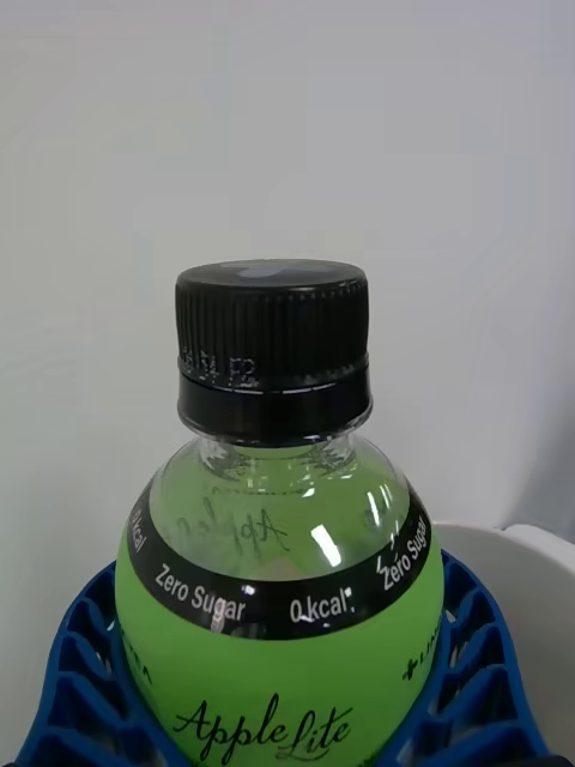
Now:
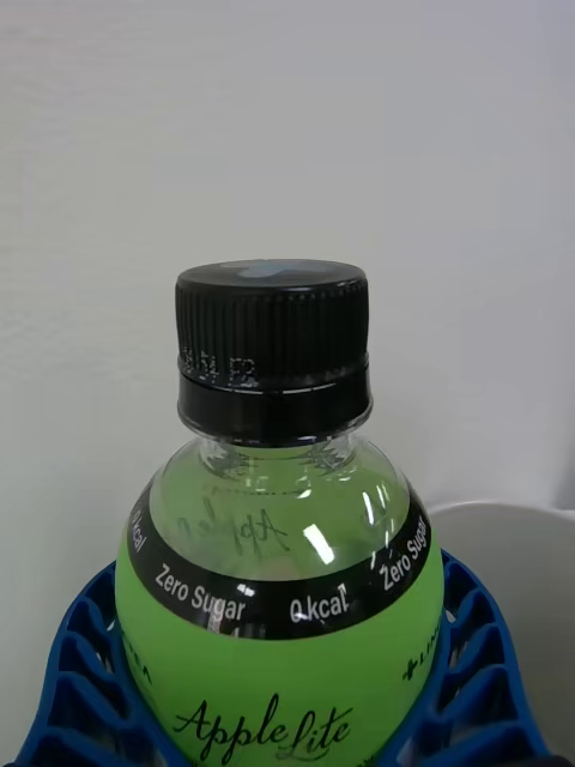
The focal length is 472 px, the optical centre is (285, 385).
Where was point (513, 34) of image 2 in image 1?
[485, 111]
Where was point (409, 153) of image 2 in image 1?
[388, 218]
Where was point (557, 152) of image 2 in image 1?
[522, 210]
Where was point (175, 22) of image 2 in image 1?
[191, 120]
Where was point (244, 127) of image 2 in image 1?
[246, 205]
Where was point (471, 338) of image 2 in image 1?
[437, 375]
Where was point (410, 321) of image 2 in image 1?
[382, 363]
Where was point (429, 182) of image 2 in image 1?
[405, 242]
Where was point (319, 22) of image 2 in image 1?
[315, 112]
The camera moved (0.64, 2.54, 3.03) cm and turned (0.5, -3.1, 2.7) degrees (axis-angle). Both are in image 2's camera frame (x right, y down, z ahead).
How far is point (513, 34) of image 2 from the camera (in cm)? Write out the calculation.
Same point in image 1: (485, 111)
Lens distortion: small
With the camera's turn undone = (485, 111) rotated by (-0.5, 3.1, -2.7) degrees = (501, 100)
Parallax in y = 100 − 34 = 66 px
Pixels from centre = 100 − 385 = -285 px
Depth = (focal length × move down − pixels from centre × move ahead) ÷ parallax = (472 × 2.54 − (-285) × 3.03) ÷ 66 = (1198.88 − (-863.55)) ÷ 66 = 2062.43 ÷ 66 = 31.2 cm
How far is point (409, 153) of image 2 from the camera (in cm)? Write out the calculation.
Same point in image 1: (388, 218)
Lens distortion: small
With the camera's turn undone = (388, 218) rotated by (-0.5, 3.1, -2.7) degrees = (407, 215)
Parallax in y = 215 − 153 = 62 px
Pixels from centre = 215 − 385 = -170 px
Depth = (focal length × move down − pixels from centre × move ahead) ÷ parallax = (472 × 2.54 − (-170) × 3.03) ÷ 62 = (1198.88 − (-515.1)) ÷ 62 = 1713.98 ÷ 62 = 27.6 cm
